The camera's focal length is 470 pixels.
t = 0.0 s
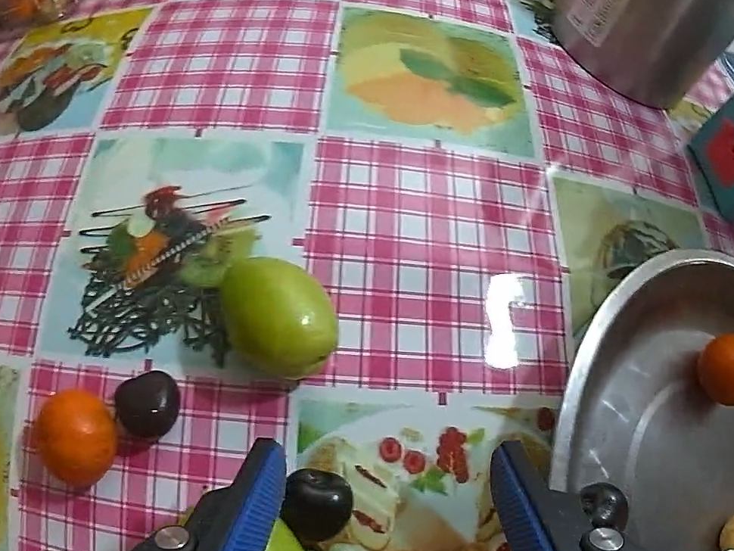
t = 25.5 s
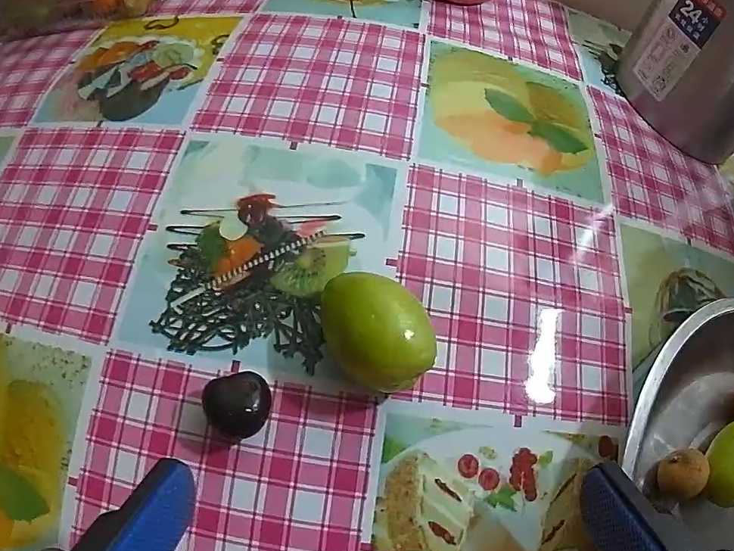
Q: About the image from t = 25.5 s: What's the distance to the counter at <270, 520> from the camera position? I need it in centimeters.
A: 17.0 cm, roughly.
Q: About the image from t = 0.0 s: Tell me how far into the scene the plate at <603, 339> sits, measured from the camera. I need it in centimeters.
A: 17.5 cm or so.
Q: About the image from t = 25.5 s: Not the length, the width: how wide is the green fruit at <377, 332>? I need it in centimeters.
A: About 5.1 cm across.
